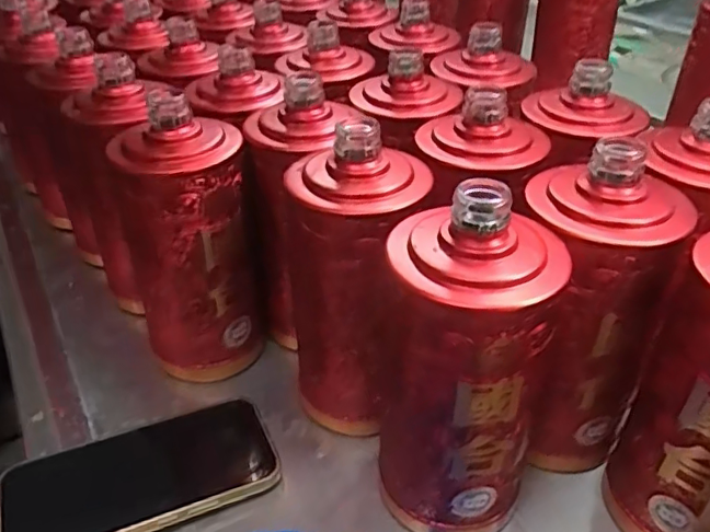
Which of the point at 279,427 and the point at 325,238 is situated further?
the point at 279,427

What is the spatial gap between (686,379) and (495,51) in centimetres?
32.6

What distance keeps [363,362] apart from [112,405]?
0.194m

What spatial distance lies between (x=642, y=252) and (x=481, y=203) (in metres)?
0.094

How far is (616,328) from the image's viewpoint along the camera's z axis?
0.326m

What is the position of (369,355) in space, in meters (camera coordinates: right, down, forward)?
(0.009, 0.053, 0.368)

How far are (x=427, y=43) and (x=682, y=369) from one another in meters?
0.392

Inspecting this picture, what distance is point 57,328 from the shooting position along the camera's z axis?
19.76 inches

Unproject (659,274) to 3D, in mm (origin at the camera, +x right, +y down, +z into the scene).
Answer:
(153, 4, 309)

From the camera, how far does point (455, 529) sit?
1.137 feet

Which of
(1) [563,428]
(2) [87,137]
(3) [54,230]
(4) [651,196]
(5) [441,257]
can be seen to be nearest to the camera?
(5) [441,257]

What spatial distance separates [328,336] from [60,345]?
9.69 inches

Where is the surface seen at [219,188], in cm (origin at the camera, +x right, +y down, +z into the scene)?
(-8.4, -4.8, 38.5)

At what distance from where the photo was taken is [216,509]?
1.199 ft

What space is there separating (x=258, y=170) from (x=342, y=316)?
0.384ft

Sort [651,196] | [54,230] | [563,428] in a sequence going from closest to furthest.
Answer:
[651,196] < [563,428] < [54,230]

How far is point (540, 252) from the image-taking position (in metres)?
0.280

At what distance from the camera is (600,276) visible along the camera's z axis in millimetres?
308

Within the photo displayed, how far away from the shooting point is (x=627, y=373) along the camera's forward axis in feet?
1.136

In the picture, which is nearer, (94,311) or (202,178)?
(202,178)

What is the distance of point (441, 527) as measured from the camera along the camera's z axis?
0.346m

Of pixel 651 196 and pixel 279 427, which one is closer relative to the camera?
pixel 651 196

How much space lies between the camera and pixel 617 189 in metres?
0.320
